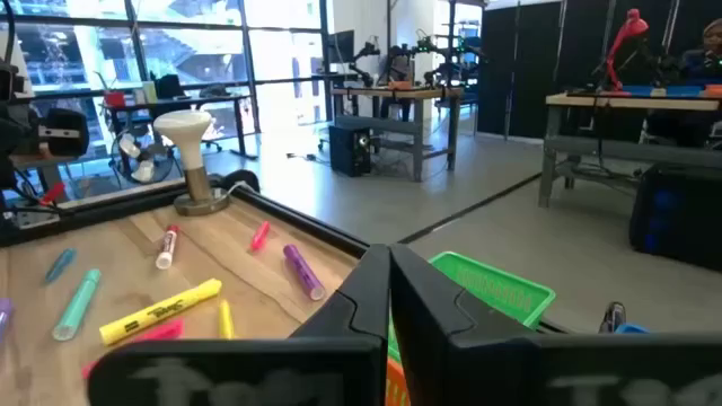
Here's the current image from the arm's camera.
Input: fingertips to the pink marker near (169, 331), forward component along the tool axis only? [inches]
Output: Approx. 7.5in.
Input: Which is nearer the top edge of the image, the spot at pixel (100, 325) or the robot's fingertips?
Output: The robot's fingertips.
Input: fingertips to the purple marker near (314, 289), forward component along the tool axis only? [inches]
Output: Approx. 9.7in.
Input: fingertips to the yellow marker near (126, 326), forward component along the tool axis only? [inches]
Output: Approx. 7.5in.
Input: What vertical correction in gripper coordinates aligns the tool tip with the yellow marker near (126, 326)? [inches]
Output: 7.2in down.
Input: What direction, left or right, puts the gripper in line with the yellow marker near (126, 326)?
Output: Left.
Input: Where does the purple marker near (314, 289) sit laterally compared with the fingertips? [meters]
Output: 0.060m left.
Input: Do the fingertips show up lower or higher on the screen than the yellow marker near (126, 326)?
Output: Higher.
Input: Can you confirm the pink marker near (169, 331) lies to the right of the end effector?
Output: No.
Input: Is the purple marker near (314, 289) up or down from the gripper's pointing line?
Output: Down.
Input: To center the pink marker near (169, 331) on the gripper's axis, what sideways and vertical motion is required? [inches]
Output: 7.7in left, then 7.4in down.
